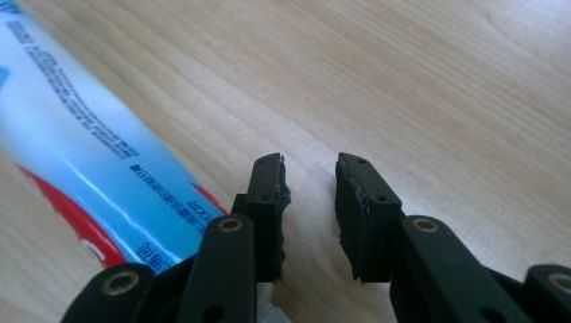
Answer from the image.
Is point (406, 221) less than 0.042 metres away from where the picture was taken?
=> nope
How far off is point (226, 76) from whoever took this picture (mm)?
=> 141 millimetres
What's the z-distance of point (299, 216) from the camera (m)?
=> 0.117 metres
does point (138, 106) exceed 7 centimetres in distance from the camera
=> yep
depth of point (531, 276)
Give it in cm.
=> 5.6 centimetres
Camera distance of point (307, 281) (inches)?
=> 4.3 inches
